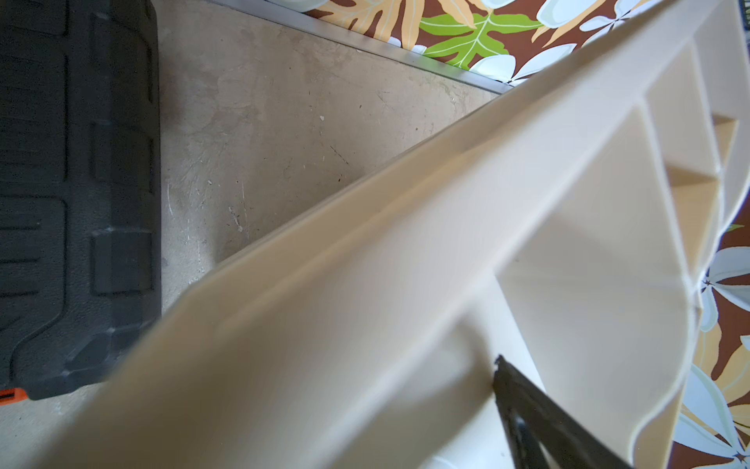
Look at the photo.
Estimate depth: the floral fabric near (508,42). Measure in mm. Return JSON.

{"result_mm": 424}

